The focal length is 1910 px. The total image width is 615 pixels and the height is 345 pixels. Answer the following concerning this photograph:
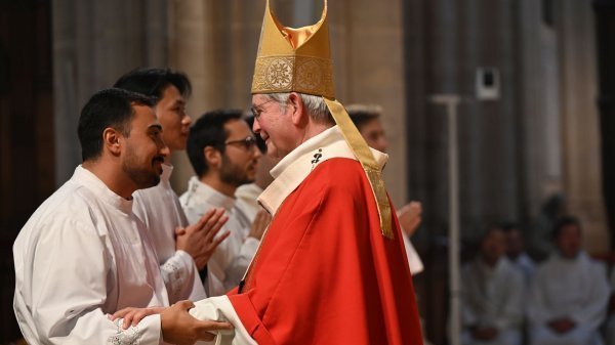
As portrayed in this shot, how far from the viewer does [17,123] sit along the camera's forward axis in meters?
16.7

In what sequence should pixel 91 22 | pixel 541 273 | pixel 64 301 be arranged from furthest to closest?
pixel 541 273 → pixel 91 22 → pixel 64 301

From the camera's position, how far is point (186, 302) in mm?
6069

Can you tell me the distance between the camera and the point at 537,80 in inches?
1030

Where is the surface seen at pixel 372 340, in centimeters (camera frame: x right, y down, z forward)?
(20, 52, 595)

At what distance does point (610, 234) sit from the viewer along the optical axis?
2388cm

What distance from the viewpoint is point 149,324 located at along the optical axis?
593cm

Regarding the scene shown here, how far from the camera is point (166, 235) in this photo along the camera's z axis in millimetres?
7397

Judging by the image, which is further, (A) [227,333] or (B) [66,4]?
(B) [66,4]

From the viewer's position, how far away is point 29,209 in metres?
16.4

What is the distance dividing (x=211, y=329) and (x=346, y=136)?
773 millimetres

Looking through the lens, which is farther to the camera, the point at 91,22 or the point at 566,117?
the point at 566,117

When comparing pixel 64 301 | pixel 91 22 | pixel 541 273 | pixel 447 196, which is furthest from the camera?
pixel 447 196

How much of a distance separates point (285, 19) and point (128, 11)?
3.13ft

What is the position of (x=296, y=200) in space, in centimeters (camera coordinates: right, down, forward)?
(-3, 9, 605)

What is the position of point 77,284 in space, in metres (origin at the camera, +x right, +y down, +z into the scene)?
(-0.71, 0.34, 5.87)

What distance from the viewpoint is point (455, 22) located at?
66.3 ft

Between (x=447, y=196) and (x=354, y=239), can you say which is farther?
(x=447, y=196)

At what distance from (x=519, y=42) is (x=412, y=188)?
212cm

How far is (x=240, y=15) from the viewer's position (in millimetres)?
11893

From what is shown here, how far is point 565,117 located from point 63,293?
1923 centimetres

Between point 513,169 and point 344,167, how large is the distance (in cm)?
1445

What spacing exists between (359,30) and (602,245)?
10353 mm
